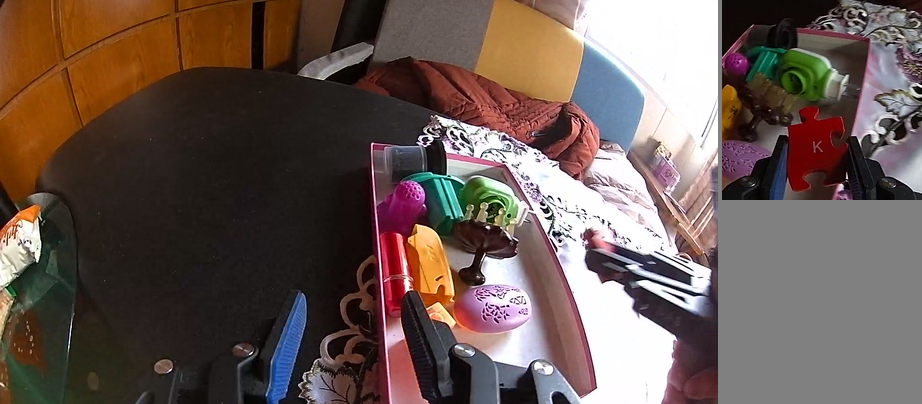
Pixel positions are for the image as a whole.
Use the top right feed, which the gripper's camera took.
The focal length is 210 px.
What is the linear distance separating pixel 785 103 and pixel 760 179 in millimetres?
117

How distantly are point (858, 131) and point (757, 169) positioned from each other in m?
0.15

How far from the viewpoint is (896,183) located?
0.08 m

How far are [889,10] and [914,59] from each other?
0.12 meters

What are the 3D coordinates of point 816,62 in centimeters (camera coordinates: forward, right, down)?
(21.4, -0.5, -3.8)

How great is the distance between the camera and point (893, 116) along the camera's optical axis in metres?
0.24

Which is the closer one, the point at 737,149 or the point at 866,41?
the point at 737,149

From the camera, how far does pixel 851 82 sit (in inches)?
10.20

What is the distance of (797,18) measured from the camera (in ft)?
1.21

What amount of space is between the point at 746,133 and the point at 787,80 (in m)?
0.07

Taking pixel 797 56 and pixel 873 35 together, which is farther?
pixel 873 35

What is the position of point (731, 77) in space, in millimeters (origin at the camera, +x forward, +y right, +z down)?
(246, -112, -27)

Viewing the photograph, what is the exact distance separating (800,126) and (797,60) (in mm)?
114

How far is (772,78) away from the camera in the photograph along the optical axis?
0.770ft

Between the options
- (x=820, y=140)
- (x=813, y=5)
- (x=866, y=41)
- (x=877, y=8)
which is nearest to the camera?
(x=820, y=140)

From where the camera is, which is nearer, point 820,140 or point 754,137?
point 820,140

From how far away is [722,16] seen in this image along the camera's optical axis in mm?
400

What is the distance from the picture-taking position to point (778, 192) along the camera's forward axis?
8.4cm

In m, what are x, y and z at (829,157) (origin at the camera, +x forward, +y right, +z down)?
(0.110, 0.004, 0.031)

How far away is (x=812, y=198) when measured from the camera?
17.9 cm

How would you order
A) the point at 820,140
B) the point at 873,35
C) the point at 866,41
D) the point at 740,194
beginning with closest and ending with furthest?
the point at 740,194
the point at 820,140
the point at 866,41
the point at 873,35

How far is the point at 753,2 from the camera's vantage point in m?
0.43

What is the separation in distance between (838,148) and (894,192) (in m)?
0.04
